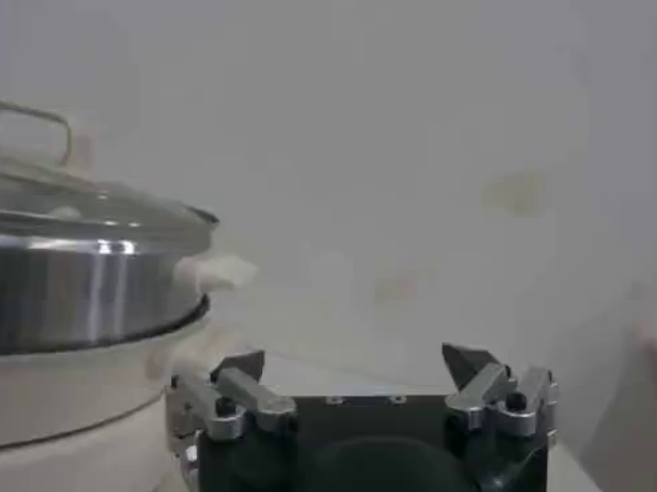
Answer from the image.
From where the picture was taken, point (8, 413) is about 235 mm away.
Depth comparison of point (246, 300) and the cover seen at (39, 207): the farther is point (246, 300).
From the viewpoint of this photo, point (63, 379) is 247 mm away.
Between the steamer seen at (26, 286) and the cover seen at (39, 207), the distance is 43 mm.
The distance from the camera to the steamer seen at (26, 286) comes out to 225 mm.
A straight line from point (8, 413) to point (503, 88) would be 656 mm long.
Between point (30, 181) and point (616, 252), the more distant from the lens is point (616, 252).
